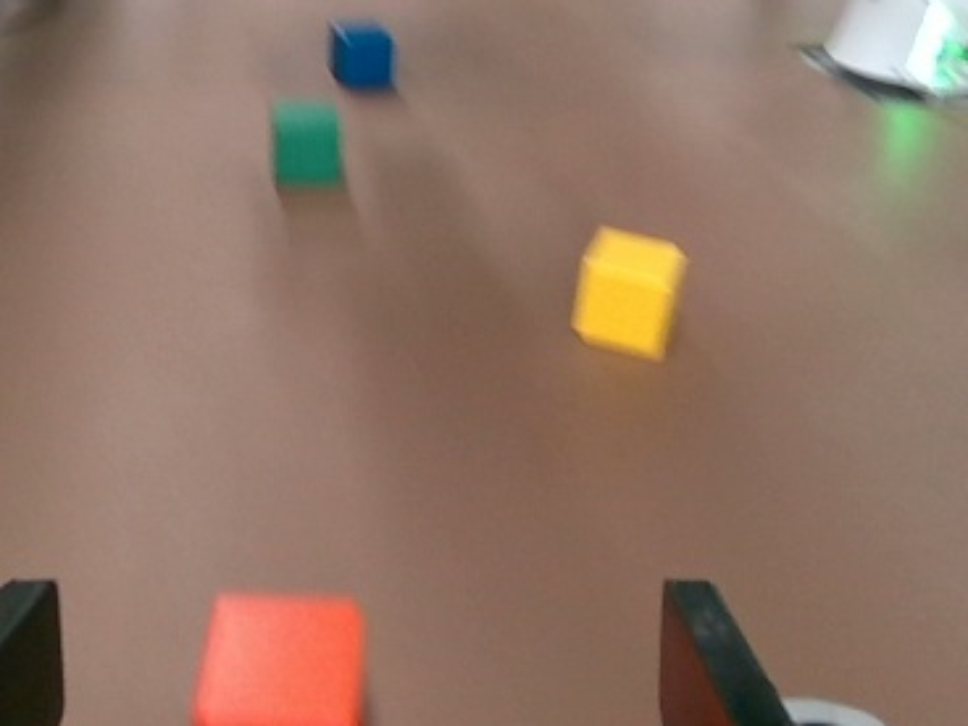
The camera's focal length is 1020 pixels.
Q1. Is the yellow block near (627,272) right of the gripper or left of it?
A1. right

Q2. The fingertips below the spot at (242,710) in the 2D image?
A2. no

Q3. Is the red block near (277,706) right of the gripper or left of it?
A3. left

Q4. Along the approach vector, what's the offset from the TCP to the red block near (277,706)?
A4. 136 millimeters

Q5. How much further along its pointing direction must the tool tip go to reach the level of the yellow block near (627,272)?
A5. 419 millimeters

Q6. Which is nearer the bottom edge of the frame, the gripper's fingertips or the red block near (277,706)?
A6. the red block near (277,706)

